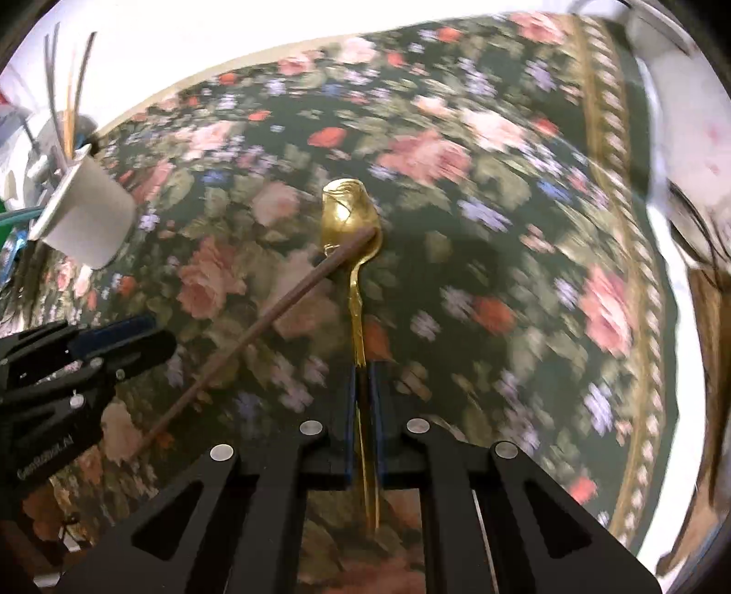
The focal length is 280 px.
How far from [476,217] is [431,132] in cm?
8.5

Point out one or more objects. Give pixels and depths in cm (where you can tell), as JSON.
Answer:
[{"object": "white cup", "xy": [88, 217]}, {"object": "floral cloth", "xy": [481, 237], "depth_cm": 14.7}, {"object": "thin gold metal spoon", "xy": [352, 219], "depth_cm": 13.7}]

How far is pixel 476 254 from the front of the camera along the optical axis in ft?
0.470

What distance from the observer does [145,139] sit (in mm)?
251

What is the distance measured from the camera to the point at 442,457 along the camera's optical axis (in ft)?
0.215

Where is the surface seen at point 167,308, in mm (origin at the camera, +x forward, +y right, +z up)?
(162, -137, -7)

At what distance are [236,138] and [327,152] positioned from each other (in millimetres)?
100

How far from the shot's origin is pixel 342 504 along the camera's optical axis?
11.3 centimetres

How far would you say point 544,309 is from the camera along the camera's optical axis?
0.133 m

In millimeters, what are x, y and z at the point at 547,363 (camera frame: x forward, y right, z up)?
(125, 97, -34)

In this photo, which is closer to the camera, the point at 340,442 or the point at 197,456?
the point at 340,442

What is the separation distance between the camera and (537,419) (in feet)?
0.381

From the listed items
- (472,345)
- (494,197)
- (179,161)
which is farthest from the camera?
(179,161)

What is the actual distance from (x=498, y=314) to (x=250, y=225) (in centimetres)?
15.9

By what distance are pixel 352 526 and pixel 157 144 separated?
16.18 inches

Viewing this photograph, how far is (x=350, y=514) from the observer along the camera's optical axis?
0.363 feet

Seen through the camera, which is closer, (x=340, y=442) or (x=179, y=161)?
(x=340, y=442)

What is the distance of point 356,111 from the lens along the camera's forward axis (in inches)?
7.96
